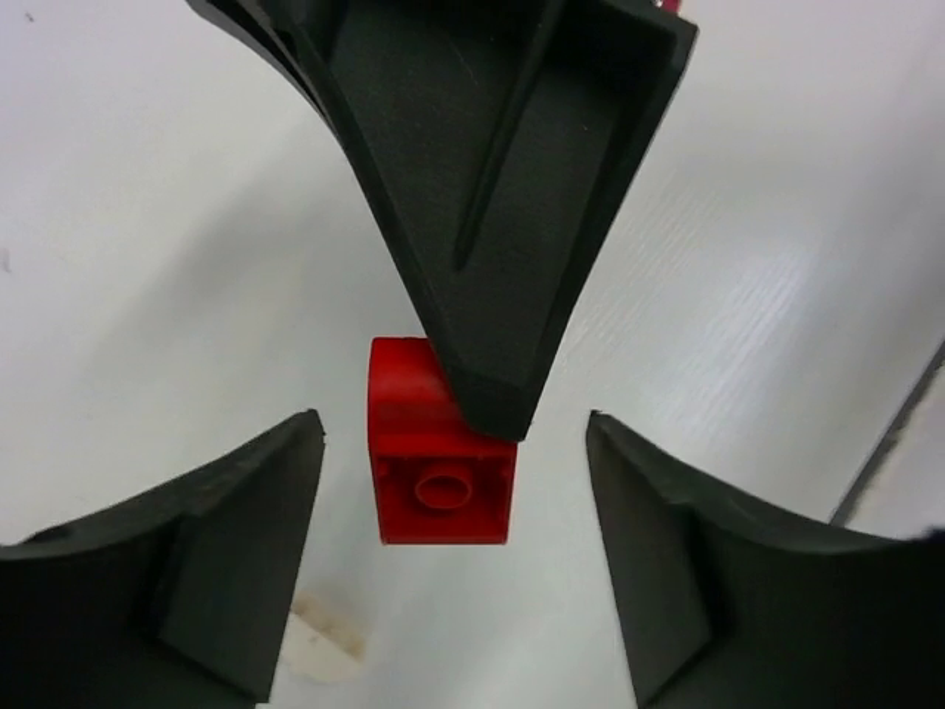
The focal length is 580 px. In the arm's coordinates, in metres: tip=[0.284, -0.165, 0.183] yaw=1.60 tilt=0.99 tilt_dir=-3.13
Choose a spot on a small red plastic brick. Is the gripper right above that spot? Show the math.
Small red plastic brick: at (445, 476)
Where the gripper would land: (451, 427)
Gap right in the picture ~ -0.001 m
Gap up in the picture ~ -0.011 m
Picture right, in the arm's axes = (cos(yaw), sin(yaw)) = (cos(1.60), sin(1.60)) = (-0.029, 1.000)
Picture up, in the arm's axes = (-sin(yaw), cos(yaw)) = (-1.000, -0.029)
Move = gap right * picture right + gap up * picture up = -0.001 * (-0.029, 1.000) + (-0.011) * (-1.000, -0.029) = (0.011, -0.001) m
New position = tip + move = (0.284, -0.165) + (0.011, -0.001) = (0.295, -0.166) m
Length of the move = sqrt(0.011**2 + (-0.001)**2) = 0.011 m
Lined up (within 0.02 m)? 0.011 < 0.02, so yes
